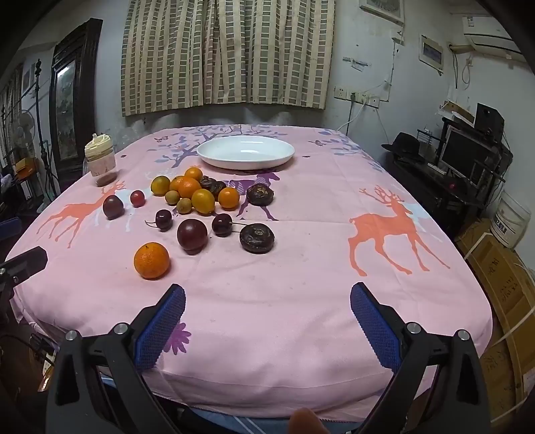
Q1. Compare the depth of the plate and the dark wrinkled fruit @ (257, 238); which is closer to the camera?
[A] the plate [B] the dark wrinkled fruit
A1. [B] the dark wrinkled fruit

Q2. Quick check: how far is the jar @ (99, 153) from the dark wrinkled fruit @ (257, 238)?
[A] 312 mm [B] 653 mm [C] 215 mm [D] 451 mm
A2. [D] 451 mm

Q3. Tell me the width of the dark wrinkled fruit @ (257, 238) in the real world.
[A] 60 mm [B] 30 mm [C] 43 mm [D] 85 mm
A3. [C] 43 mm

